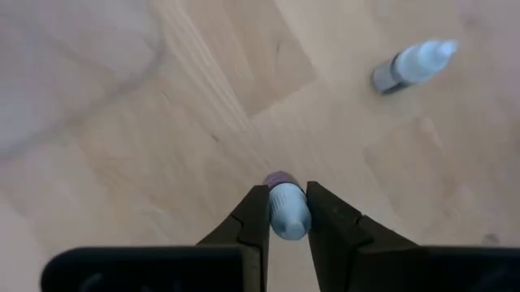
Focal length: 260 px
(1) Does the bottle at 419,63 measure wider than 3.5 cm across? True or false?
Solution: False
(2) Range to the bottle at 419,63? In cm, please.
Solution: Around 11.8 cm
